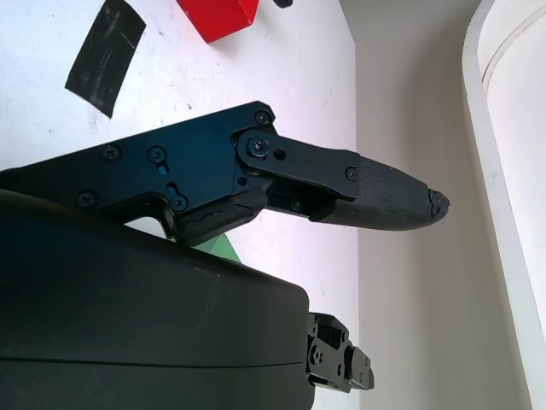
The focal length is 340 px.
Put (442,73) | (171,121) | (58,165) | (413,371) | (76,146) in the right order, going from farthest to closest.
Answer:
(442,73) > (413,371) > (171,121) > (76,146) > (58,165)

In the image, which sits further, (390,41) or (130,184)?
(390,41)

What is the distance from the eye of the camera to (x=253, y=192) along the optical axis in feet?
0.276

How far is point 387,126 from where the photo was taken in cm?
94.6

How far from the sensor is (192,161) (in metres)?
0.081

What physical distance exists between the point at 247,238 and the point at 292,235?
108mm

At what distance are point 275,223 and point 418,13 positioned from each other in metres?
1.027

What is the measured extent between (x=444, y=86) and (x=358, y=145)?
0.972 ft

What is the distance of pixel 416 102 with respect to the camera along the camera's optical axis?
0.952m

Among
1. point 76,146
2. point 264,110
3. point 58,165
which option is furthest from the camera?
point 76,146

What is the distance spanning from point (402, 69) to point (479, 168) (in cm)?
44.9

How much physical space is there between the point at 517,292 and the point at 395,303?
0.238 metres

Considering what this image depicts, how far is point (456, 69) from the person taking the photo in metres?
0.960

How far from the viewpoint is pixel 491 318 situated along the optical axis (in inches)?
25.29

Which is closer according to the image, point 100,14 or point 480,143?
point 100,14

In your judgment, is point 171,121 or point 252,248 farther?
point 252,248

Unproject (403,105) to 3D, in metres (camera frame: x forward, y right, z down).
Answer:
(0.960, 0.354, -0.288)

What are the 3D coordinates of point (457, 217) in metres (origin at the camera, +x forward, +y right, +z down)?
(0.759, 0.404, 0.026)

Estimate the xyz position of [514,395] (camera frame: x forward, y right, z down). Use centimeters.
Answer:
(58.2, 40.9, 33.2)

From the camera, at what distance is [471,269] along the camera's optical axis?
69.7cm

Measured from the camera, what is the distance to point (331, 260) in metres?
0.559

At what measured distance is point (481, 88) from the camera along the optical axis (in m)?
0.800

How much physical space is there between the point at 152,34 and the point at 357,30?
3.362 feet
